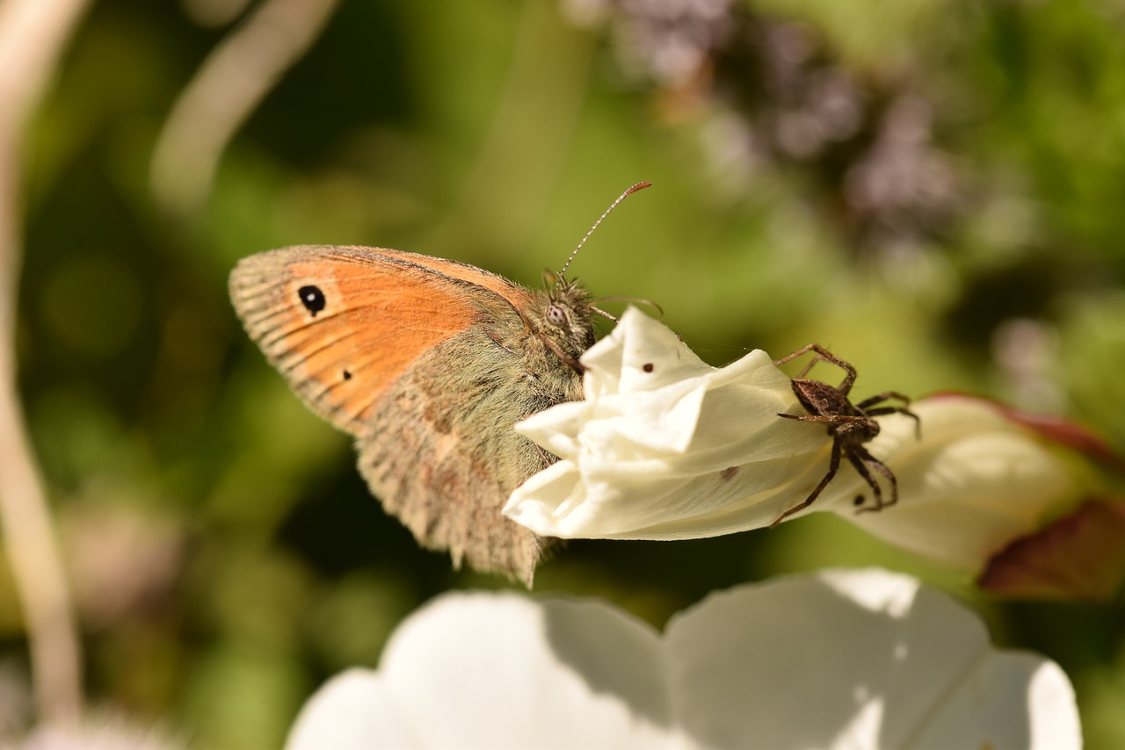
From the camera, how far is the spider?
93 millimeters
